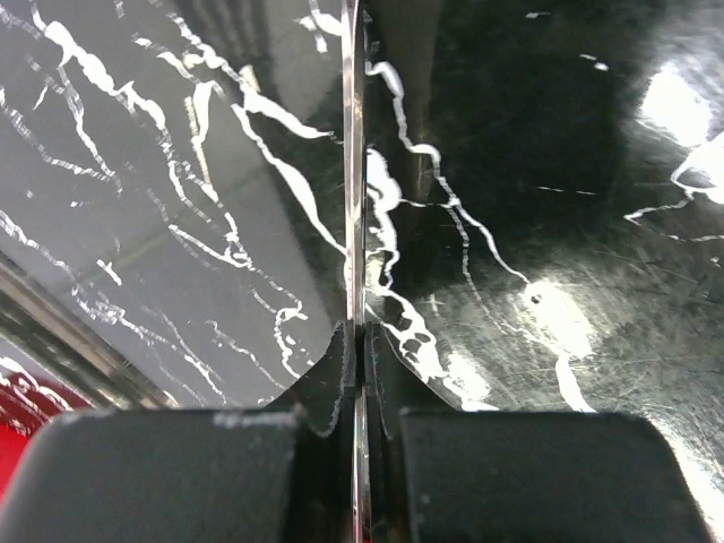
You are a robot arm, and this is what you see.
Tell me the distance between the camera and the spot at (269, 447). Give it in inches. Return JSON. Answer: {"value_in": 1.3}
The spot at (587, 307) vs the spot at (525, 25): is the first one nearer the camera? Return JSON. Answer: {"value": false}
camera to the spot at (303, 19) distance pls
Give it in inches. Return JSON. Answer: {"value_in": 4.7}
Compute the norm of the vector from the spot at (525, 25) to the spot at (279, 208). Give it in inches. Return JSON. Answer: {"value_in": 3.7}
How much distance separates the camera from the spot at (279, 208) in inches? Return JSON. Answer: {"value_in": 6.2}
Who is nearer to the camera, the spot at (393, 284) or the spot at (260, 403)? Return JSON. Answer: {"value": "spot at (393, 284)"}
